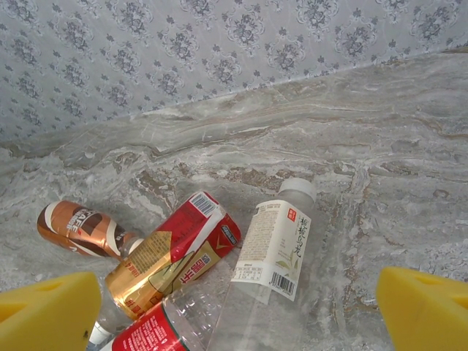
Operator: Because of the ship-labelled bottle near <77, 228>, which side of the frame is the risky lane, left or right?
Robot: left
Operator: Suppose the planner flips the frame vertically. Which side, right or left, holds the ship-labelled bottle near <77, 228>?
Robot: left
